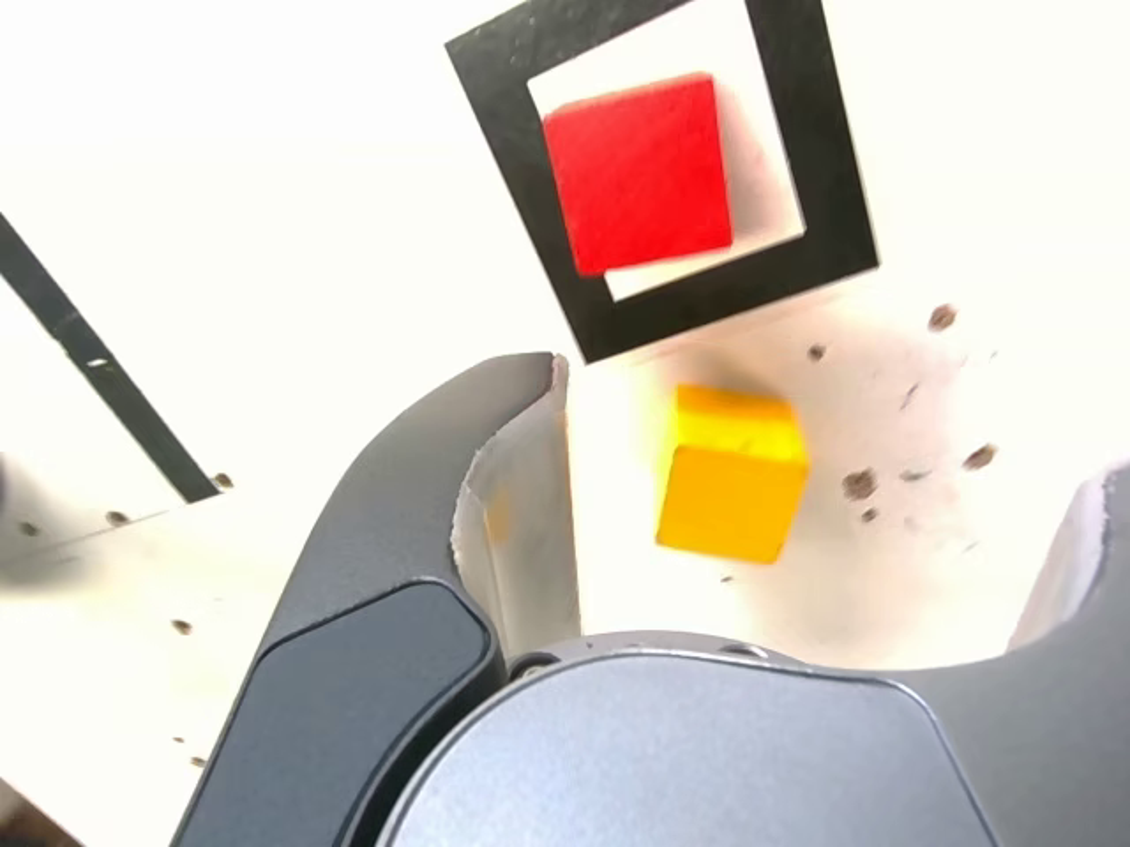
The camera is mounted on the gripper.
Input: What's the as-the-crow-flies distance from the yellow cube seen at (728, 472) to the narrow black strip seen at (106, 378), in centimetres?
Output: ~24.0 cm
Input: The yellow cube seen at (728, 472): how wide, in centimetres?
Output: ~4.2 cm
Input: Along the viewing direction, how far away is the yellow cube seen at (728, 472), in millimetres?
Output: ~203 mm
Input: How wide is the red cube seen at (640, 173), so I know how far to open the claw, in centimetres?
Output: ~4.0 cm
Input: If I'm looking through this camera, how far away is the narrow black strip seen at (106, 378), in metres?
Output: ~0.270 m
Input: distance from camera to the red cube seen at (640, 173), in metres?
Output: ~0.166 m
